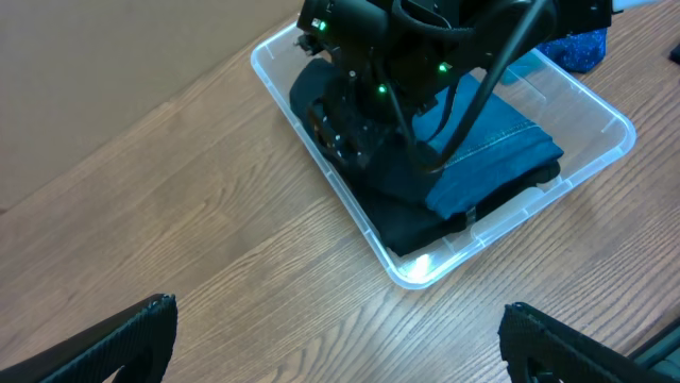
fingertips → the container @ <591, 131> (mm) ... 393
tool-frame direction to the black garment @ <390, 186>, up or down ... down
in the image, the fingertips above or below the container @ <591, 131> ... below
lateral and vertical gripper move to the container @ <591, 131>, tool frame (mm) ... right by 267 / down by 30
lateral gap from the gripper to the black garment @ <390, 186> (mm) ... right by 56
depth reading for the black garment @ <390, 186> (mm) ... 394
